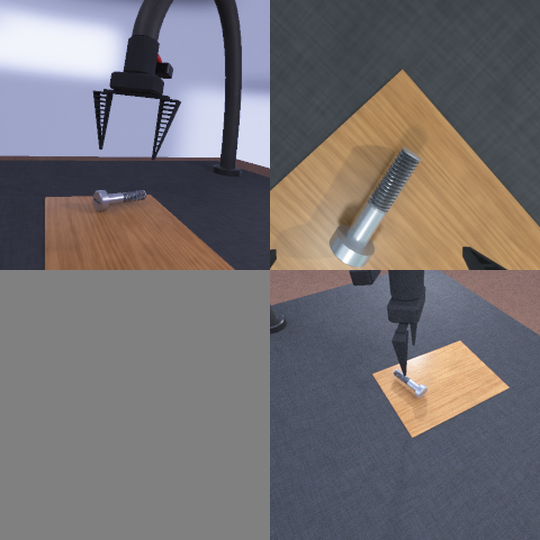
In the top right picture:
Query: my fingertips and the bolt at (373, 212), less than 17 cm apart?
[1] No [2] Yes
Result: 2
